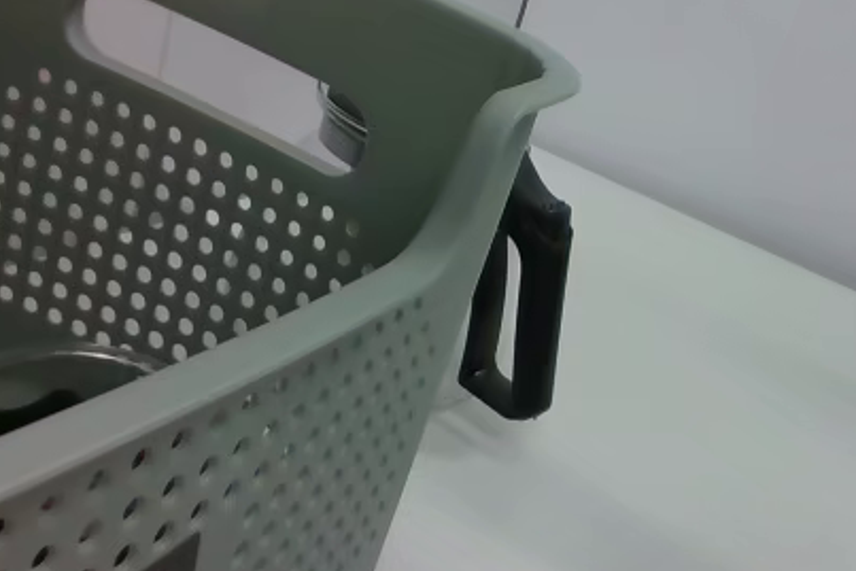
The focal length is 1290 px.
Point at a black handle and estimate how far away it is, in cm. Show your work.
Location: (536, 223)
Endpoints: (502, 414), (532, 163)
Apparent span = sqrt((532 - 502)**2 + (414 - 163)**2) = 253 px
Physical span ~ 10.4 cm
Distance from the camera = focal length * physical span / apparent span = 1290 * 10.4 / 253 = 53.0 cm
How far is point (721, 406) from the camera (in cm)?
65.3
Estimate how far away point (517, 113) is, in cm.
29.3
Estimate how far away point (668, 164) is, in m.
0.941
